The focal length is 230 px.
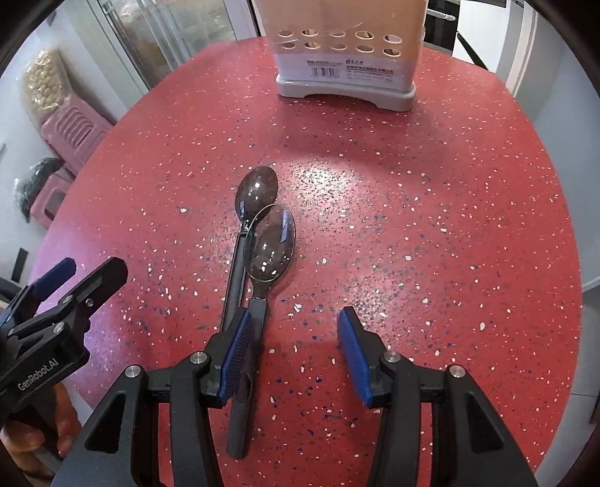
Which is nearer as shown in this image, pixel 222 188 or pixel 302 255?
pixel 302 255

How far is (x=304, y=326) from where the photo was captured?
0.13m

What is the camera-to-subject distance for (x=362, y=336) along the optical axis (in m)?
0.09

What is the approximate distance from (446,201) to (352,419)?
0.531 ft

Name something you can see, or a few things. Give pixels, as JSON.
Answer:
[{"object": "beige utensil holder", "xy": [345, 49]}]

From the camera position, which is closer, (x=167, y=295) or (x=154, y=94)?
(x=167, y=295)

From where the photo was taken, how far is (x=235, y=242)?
15.6cm

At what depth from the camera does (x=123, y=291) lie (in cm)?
15.8

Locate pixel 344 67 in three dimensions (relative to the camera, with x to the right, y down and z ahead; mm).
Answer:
(48, -179, 161)

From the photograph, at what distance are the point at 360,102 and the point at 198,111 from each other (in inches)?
7.98

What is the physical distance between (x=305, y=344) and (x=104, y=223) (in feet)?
0.83

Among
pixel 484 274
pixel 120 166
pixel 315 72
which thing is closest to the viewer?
pixel 484 274

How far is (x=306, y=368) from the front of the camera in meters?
0.12

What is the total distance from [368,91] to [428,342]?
223 mm

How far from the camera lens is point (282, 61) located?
0.17 meters

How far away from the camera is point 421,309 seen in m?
0.12

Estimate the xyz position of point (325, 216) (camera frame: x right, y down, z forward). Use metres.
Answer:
(0.021, -0.027, 0.153)

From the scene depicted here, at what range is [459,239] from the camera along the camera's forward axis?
132mm
